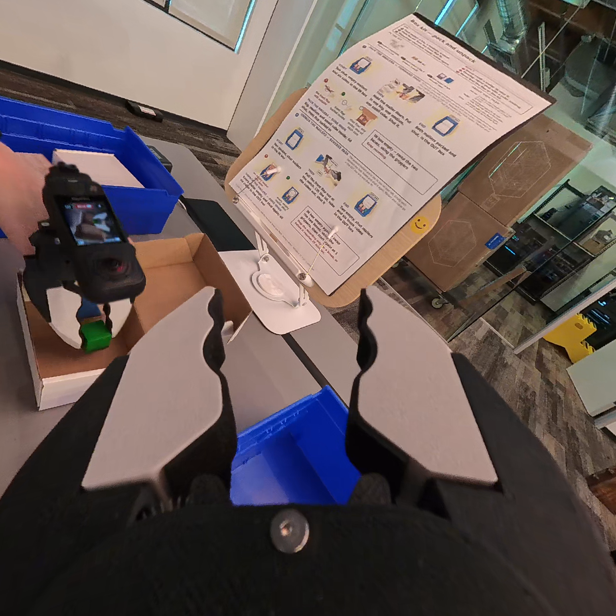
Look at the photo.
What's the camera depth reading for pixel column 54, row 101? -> 7.0 feet
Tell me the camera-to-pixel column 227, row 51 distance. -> 9.7 feet
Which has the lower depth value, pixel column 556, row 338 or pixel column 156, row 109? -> pixel column 156, row 109
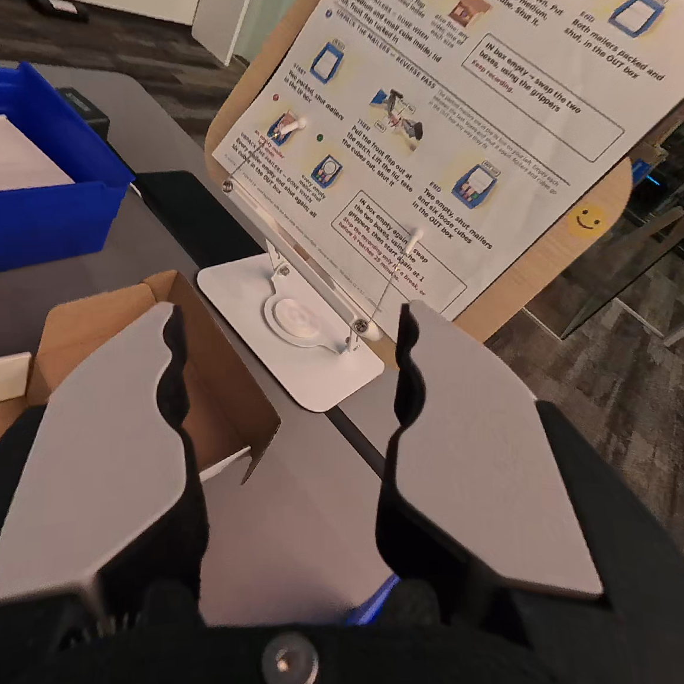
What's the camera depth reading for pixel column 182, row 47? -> 9.9 feet
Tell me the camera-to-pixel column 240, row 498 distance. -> 1.3 feet
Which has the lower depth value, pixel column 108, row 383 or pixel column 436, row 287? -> pixel column 108, row 383
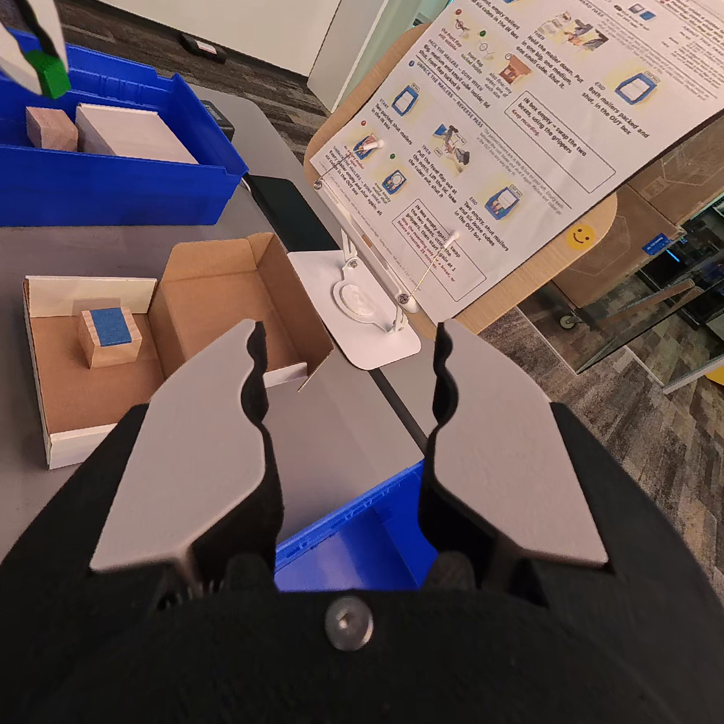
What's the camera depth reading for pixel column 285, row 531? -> 1.2 feet
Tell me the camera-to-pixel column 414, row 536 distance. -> 1.3 feet
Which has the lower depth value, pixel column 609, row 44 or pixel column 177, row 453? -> pixel column 177, row 453
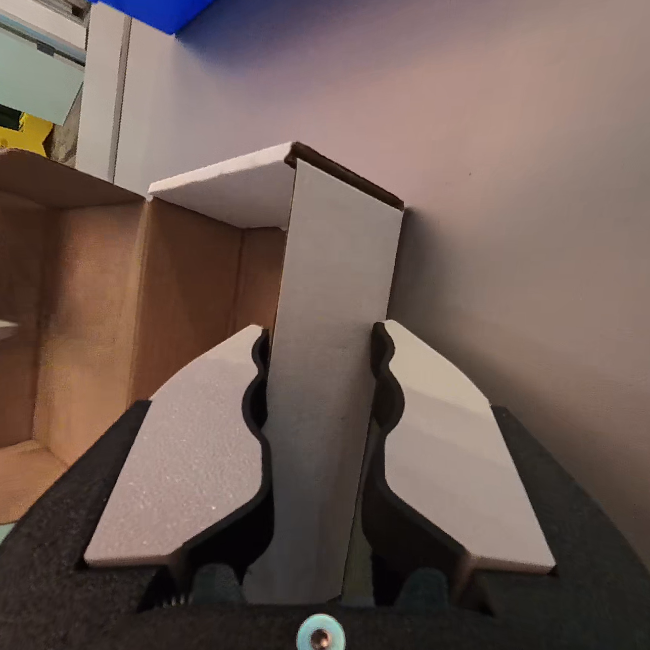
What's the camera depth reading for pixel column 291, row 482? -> 0.4 feet
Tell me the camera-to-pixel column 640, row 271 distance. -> 0.3 feet
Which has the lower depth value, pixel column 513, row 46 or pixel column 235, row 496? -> pixel column 235, row 496
